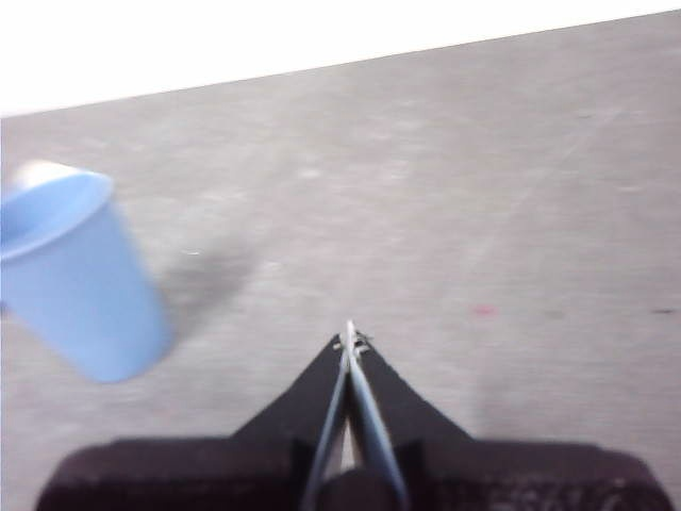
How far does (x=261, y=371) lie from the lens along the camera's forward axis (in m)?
0.27

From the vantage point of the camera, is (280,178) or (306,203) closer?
(306,203)

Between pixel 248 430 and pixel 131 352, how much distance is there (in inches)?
9.02

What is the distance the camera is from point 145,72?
0.78 m

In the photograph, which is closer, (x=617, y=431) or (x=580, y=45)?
(x=617, y=431)

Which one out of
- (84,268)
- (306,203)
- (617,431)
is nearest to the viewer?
(617,431)

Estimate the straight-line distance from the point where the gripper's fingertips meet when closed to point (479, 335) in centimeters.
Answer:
14.5

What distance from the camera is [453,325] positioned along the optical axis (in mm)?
269

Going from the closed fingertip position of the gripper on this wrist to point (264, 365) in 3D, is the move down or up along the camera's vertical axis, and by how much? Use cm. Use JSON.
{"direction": "down", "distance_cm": 3.8}

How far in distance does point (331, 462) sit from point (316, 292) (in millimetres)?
222

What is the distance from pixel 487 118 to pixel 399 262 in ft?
0.71

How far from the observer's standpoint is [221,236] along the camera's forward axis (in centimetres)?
39.8

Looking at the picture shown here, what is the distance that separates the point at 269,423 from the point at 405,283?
228mm

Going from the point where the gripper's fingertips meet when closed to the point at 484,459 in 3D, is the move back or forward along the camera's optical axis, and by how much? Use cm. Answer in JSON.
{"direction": "back", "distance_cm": 7.8}

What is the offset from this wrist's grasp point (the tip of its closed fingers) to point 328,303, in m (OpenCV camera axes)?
(-0.013, 0.006, 0.172)

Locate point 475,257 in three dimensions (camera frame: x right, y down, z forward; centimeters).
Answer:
(8.1, 0.2, 30.9)

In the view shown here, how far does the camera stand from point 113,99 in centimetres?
82.4

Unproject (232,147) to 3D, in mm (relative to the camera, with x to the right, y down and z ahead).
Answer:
(-132, -121, 545)

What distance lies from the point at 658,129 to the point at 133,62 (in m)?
0.74

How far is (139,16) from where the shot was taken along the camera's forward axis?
72.3cm

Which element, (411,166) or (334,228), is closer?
(334,228)

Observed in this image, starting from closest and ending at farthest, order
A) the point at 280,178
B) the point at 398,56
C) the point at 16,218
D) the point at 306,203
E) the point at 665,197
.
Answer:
1. the point at 16,218
2. the point at 665,197
3. the point at 306,203
4. the point at 280,178
5. the point at 398,56

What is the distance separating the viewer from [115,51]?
30.19 inches

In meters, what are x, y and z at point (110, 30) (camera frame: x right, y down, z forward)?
(-0.369, -0.347, 0.745)

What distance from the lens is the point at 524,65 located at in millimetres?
547

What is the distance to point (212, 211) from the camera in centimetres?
43.6

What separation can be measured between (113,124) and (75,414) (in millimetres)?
552
